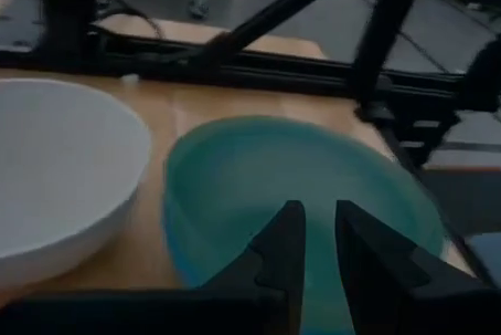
The arm's lateral step to align the jaws with the large light blue bowl at (249, 163) is 4 centimeters left.
The sideways correction needed to align the end effector with the white bowl at (43, 142) is 20 centimeters left.
